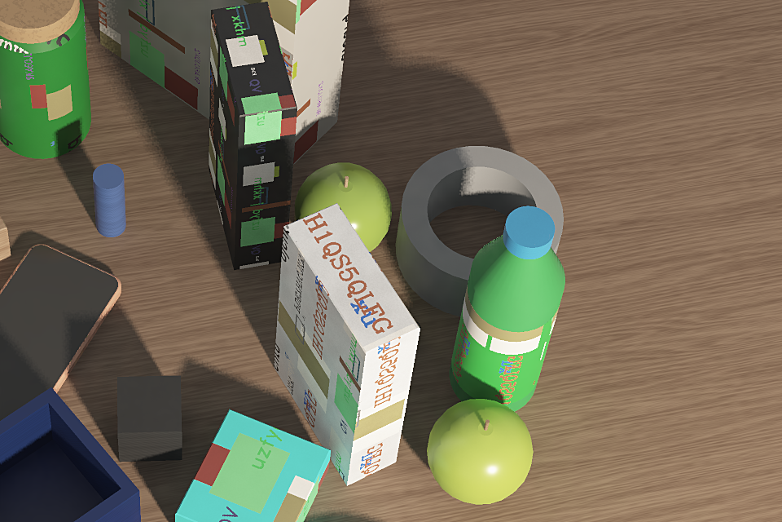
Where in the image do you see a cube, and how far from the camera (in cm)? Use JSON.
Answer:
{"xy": [149, 418], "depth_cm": 134.8}

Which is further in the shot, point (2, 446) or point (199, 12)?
point (199, 12)

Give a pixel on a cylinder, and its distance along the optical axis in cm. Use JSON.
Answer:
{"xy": [109, 200], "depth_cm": 142.7}

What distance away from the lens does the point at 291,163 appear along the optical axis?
1365mm

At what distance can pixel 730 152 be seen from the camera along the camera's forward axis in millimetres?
1547

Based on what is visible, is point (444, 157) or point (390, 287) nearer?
point (390, 287)

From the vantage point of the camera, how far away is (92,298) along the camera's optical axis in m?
1.429

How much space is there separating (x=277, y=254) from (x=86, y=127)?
168mm

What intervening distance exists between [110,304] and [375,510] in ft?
0.754

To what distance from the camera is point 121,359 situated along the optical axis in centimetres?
141.6

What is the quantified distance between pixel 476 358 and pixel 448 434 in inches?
2.17

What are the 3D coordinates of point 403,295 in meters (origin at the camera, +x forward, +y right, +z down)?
(1.460, 0.009, 0.024)

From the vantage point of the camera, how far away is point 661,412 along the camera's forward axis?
142.7 cm

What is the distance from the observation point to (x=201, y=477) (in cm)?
134.2

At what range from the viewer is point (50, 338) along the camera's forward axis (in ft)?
4.626

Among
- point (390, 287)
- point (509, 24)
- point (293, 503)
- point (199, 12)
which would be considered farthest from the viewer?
point (509, 24)

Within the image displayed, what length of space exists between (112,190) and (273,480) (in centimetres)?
22.9

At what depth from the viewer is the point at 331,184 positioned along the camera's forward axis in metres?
1.431

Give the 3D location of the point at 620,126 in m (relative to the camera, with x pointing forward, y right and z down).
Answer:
(1.552, 0.168, -0.099)
